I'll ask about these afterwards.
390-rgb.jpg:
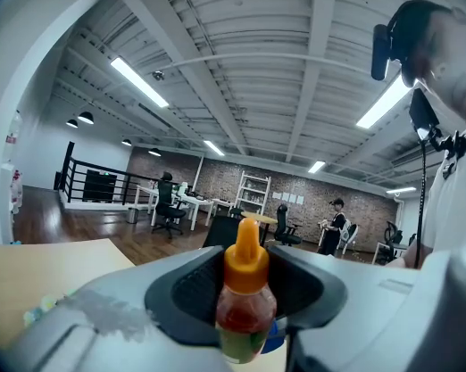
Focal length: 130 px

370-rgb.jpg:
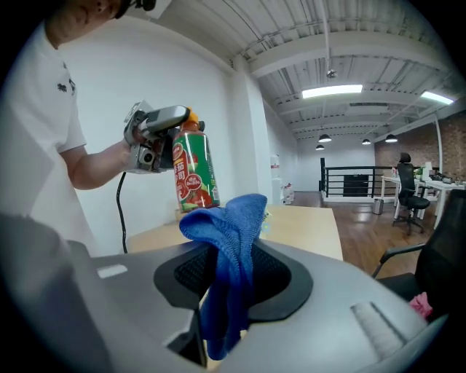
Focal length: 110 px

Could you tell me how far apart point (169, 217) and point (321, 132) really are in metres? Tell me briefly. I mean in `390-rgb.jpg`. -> The Euclidean distance from point (169, 217) to point (321, 132) measures 3.74 m.
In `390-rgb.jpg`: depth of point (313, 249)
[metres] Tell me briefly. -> From the lens, point (313, 249) is about 3.66 m away.
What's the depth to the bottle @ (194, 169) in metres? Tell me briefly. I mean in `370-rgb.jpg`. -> The bottle @ (194, 169) sits 0.12 m from the camera.
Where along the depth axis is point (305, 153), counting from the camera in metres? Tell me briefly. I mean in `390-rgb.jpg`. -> From where the picture was taken, point (305, 153) is about 3.98 m away.
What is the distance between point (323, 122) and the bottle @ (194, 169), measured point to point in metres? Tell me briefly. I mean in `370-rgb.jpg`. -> A straight line from point (323, 122) to the bottle @ (194, 169) would be 5.52 m long.
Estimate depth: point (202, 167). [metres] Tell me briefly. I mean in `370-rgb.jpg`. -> The range from the camera to point (202, 167) is 0.12 m.
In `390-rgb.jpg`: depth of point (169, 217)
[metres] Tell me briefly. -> Along the camera's viewing axis, point (169, 217) is 2.51 m out.
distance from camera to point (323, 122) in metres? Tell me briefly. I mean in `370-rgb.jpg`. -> From the lens, point (323, 122) is about 3.42 m away.
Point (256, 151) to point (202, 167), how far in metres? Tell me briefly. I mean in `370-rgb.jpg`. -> From point (256, 151) to point (202, 167) it is 1.31 m.
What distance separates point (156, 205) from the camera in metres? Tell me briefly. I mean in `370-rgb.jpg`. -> The distance from the camera to point (156, 205) is 0.66 m.
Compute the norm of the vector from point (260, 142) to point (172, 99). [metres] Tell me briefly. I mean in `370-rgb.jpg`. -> Point (260, 142) and point (172, 99) are 1.14 m apart.
